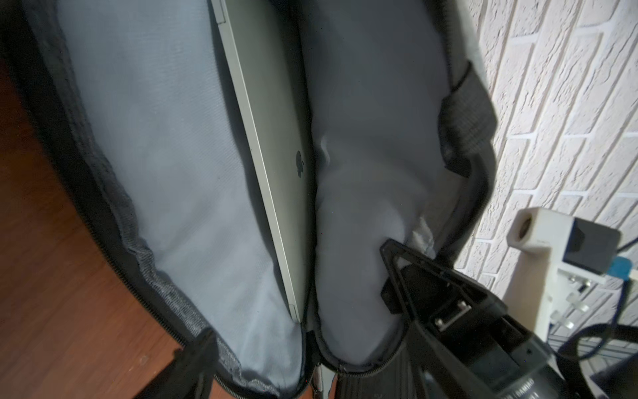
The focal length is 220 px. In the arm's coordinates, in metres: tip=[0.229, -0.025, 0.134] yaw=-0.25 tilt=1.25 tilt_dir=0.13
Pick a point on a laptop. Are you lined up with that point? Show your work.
Laptop: at (276, 138)
Going straight down, the gripper lands at: (124, 283)
Error right in the image ≈ 0.099 m
Error up in the image ≈ 0.091 m
Image right, in the arm's axes = (cos(yaw), sin(yaw)) = (cos(-0.25), sin(-0.25)) = (0.969, -0.247)
Image up, in the arm's axes = (-sin(yaw), cos(yaw)) = (0.247, 0.969)
Move = error right * image right + error up * image up = 0.099 * (0.969, -0.247) + 0.091 * (0.247, 0.969) = (0.118, 0.064) m
New position = tip + move = (0.229, -0.025) + (0.118, 0.064) = (0.347, 0.039) m
Distance to move = sqrt(0.118^2 + 0.064^2) = 0.134 m
Lined up (within 0.02 m)? 0.134 >= 0.02, so no
